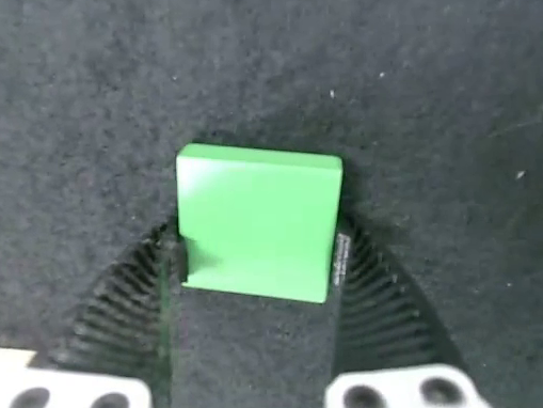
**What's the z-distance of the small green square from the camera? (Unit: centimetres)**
10.7cm

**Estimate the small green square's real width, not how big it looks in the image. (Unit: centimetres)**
3.5cm

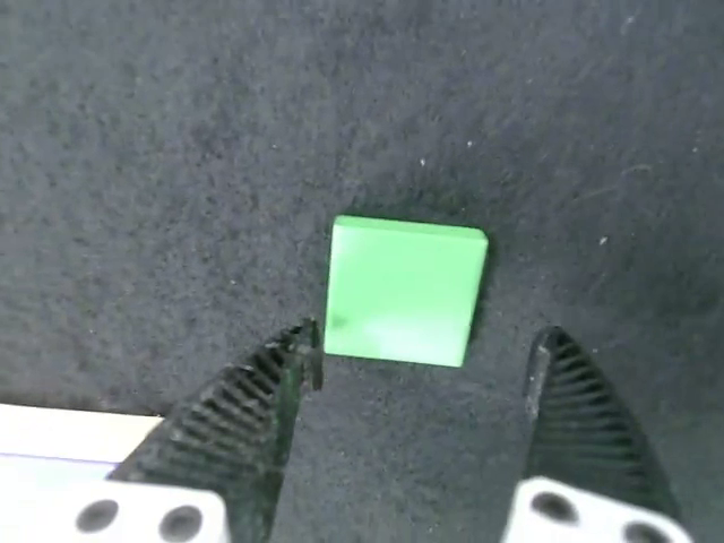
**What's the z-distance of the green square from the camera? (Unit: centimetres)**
12.5cm

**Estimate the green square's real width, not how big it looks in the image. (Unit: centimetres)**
3.7cm

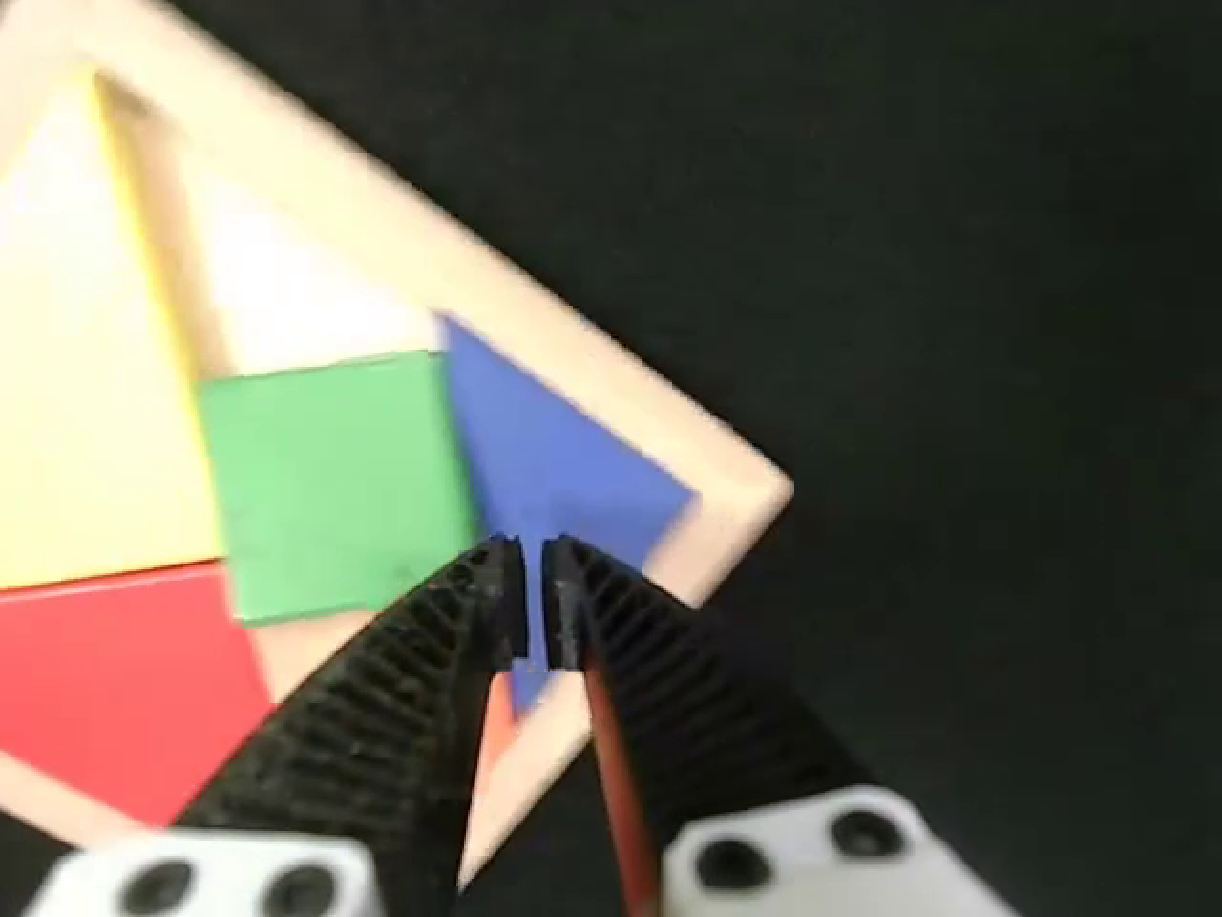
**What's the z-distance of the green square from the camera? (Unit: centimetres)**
13.2cm

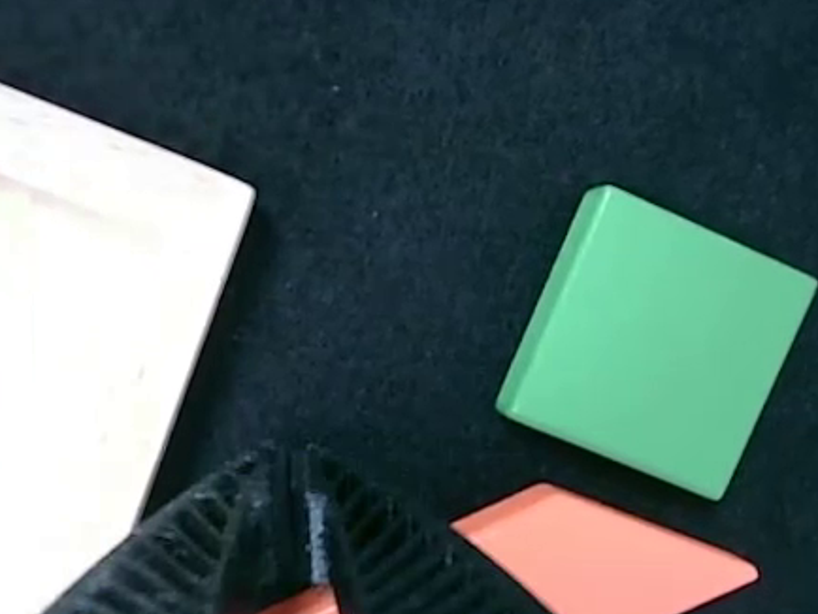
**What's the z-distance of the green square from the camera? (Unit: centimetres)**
12.3cm

